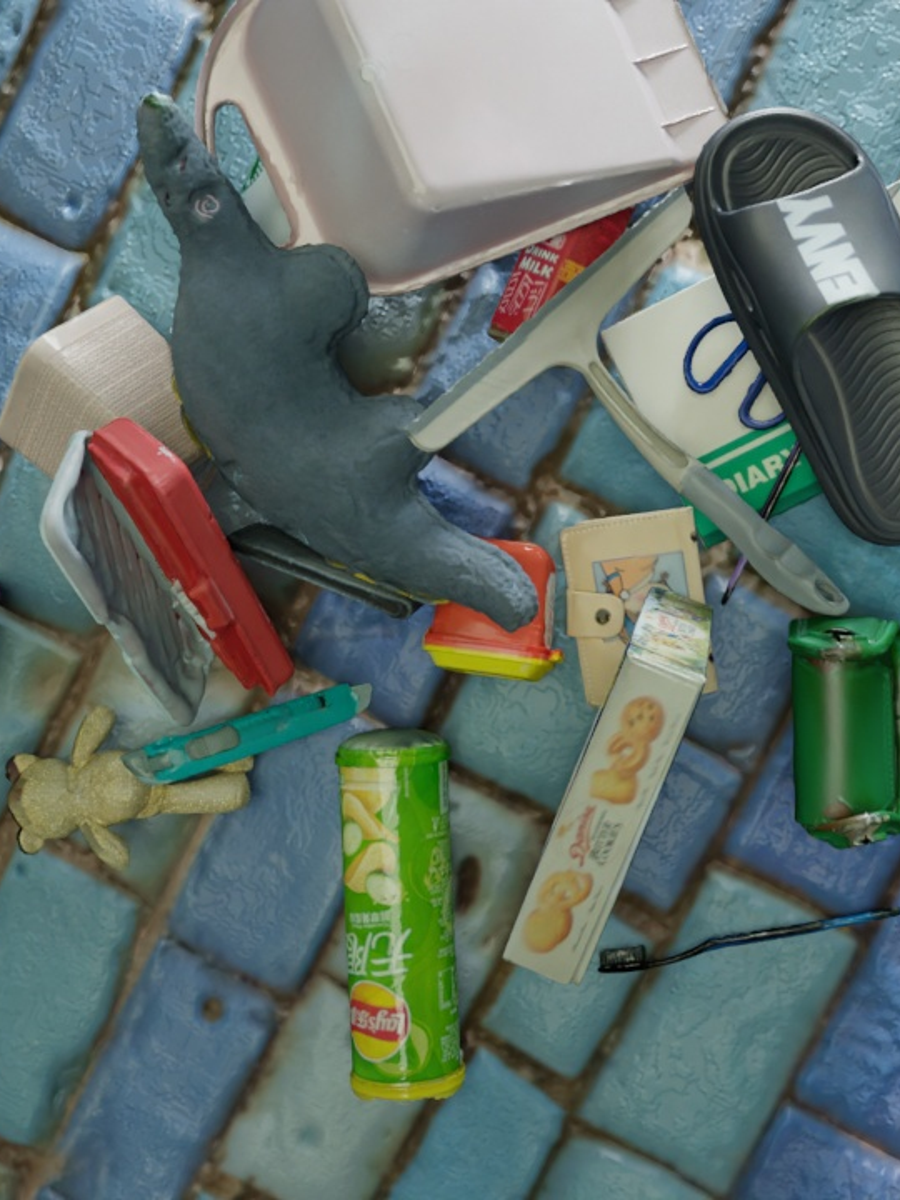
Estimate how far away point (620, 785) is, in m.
0.827
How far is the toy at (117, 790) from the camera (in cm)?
96.9
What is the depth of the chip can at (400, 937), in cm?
93.8
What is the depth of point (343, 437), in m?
0.824
